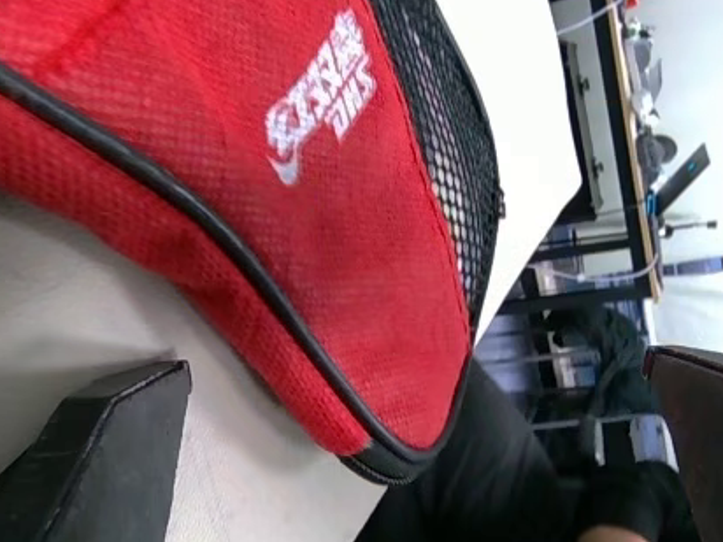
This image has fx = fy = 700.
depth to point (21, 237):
8.7 cm
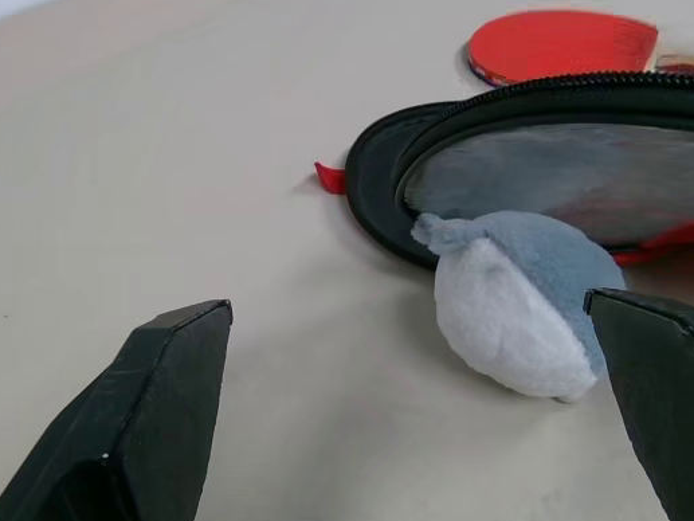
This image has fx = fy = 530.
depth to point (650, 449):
8.2 cm
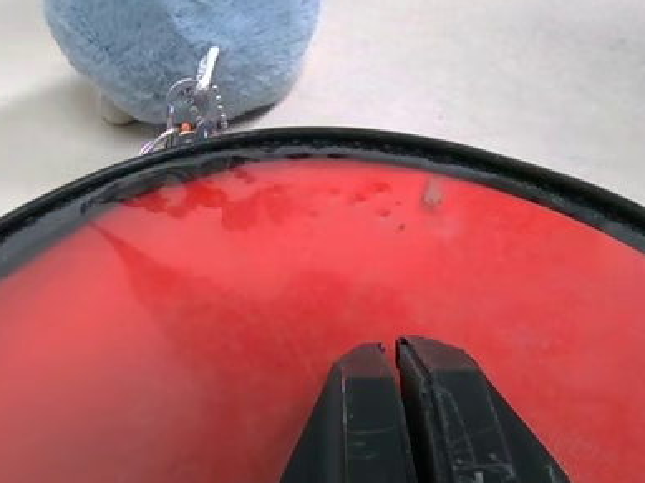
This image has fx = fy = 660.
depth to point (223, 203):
14.9 cm
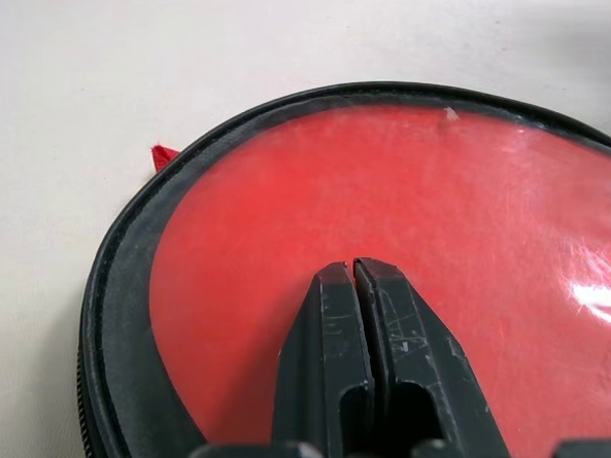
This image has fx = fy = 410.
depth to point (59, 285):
14.3 cm
